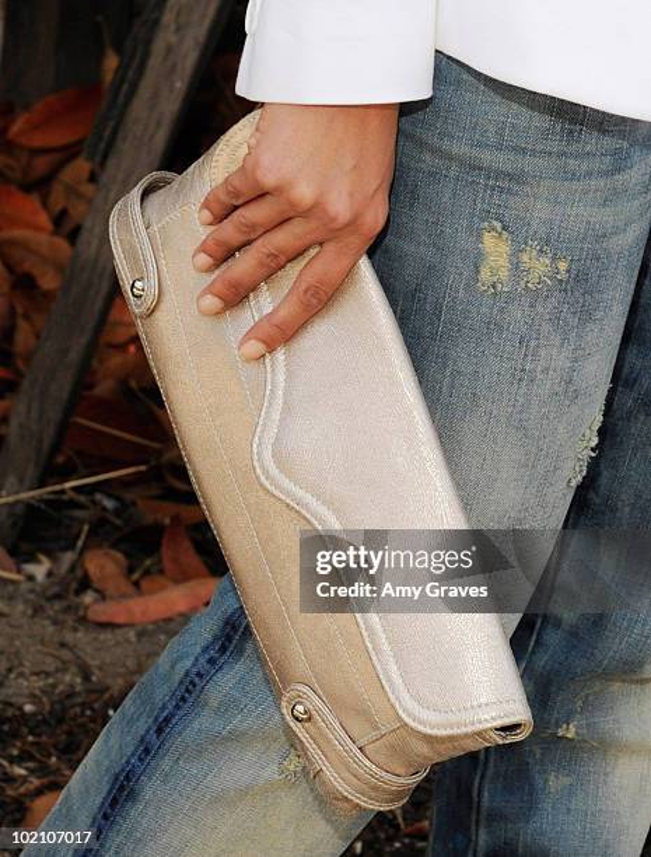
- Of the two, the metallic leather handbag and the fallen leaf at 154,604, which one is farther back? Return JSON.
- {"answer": "fallen leaf"}
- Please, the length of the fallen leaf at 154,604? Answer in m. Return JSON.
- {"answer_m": 0.11}
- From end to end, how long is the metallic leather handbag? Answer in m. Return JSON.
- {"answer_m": 0.32}
